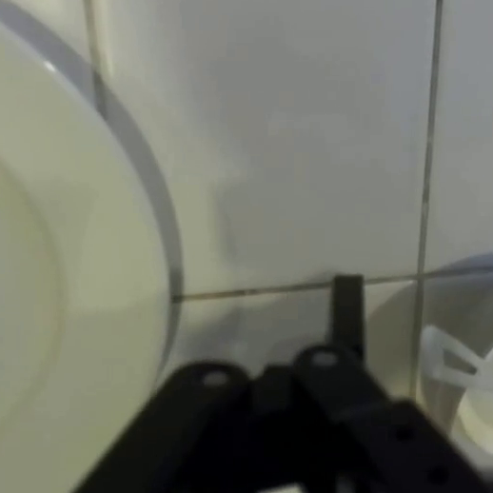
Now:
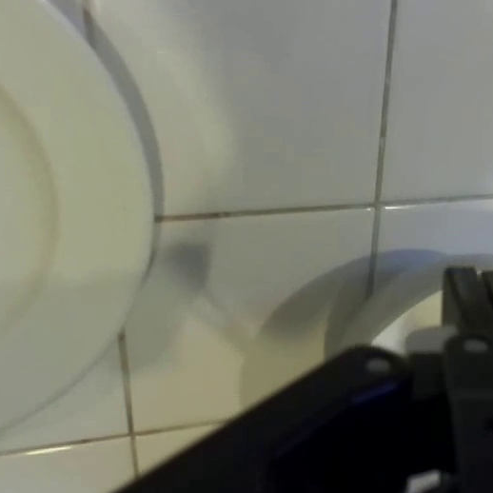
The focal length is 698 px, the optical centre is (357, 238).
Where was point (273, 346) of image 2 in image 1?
hidden
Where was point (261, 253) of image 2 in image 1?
[291, 333]
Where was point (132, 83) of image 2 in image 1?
[147, 149]
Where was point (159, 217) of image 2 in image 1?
[177, 297]
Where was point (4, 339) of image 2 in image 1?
[4, 437]
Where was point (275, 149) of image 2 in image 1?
[305, 218]
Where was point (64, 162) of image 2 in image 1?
[69, 239]
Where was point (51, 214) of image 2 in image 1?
[57, 297]
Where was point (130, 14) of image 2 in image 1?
[144, 75]
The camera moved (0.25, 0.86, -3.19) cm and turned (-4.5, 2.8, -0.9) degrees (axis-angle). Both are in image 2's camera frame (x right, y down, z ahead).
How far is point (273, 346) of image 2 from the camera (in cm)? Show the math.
Match in image 1: hidden, so can't triangulate
Depth by eye ≈ 33.1 cm
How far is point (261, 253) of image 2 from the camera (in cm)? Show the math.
Match in image 1: (291, 333)
Lens distortion: small
Corrected for the turn = (291, 333) rotated by (4.5, -2.8, 0.9) degrees = (256, 277)
Parallax in y = 277 − 253 = 24 px
Pixels from centre = 277 − 238 = 39 px
Depth = (focal length × move down − pixels from centre × move ahead) / parallax = (698 × 0.86 − 39 × (-3.19)) / 24 = (600.28 − (-124.41)) / 24 = 724.69 / 24 = 30.2 cm
